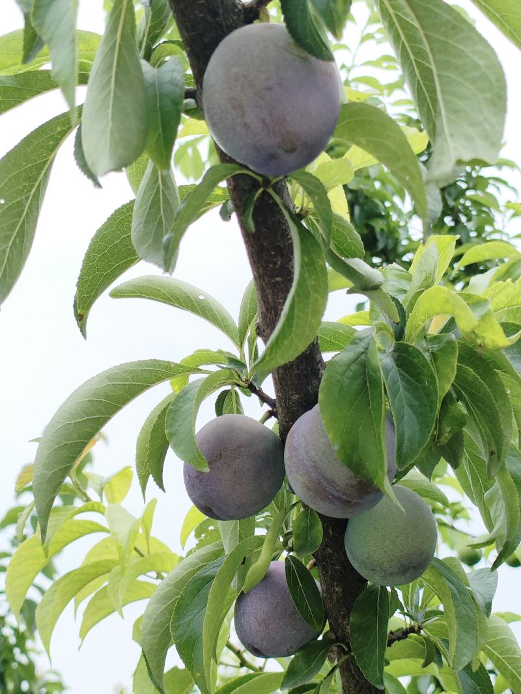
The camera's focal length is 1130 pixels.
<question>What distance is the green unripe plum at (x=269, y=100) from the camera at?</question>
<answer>around 0.373 m</answer>
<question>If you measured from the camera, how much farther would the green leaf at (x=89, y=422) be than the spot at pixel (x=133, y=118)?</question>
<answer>around 0.123 m</answer>
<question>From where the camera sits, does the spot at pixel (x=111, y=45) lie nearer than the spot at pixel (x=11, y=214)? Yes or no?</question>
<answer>yes</answer>
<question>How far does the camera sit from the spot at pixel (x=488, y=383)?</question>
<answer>around 0.458 m</answer>
